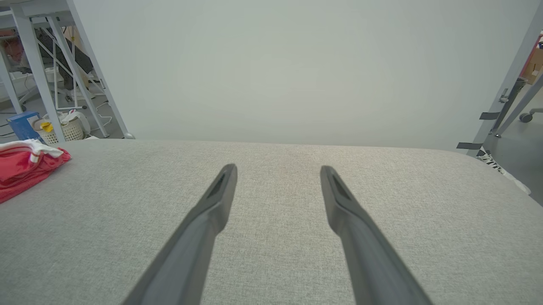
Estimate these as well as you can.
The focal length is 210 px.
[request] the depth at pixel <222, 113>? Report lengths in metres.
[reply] Approx. 0.636 m.
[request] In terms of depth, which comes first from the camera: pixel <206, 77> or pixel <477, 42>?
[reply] Pixel <477, 42>.
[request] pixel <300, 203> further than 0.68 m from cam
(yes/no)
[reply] No.
